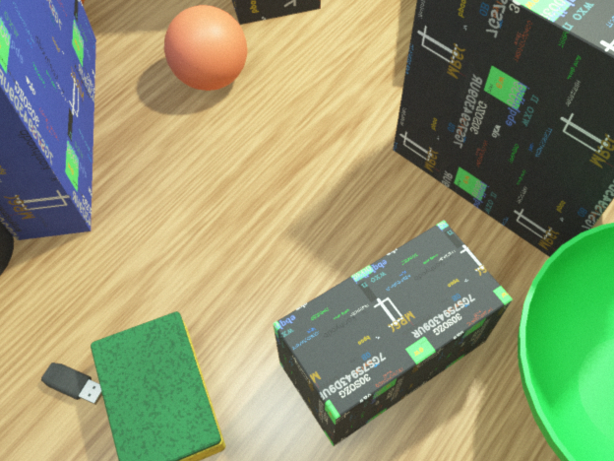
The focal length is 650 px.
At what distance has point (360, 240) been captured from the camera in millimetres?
482

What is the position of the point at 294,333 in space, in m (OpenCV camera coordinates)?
(-0.007, 0.058, 0.369)

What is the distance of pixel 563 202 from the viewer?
0.420 m

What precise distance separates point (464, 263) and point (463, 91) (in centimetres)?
11.4

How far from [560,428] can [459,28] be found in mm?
253

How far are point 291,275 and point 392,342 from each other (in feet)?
0.406

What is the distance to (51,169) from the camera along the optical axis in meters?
0.420

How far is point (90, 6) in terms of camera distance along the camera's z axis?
60.8 cm

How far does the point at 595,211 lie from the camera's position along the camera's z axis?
0.404 metres

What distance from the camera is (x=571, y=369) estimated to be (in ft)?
1.394

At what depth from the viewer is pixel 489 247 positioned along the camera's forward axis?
1.566ft

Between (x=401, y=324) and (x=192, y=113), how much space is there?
0.275 metres

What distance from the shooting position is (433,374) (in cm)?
42.0

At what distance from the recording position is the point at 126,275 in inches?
18.58

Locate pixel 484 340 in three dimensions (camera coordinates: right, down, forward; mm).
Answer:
(120, 74, 433)

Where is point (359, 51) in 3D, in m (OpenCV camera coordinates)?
(0.047, -0.159, 0.577)
